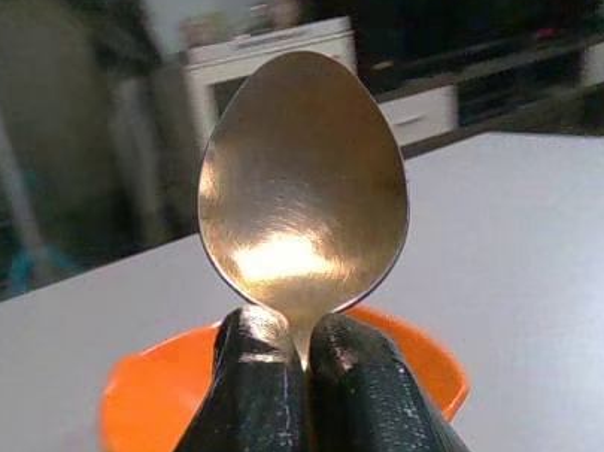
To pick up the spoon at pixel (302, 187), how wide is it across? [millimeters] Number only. 45
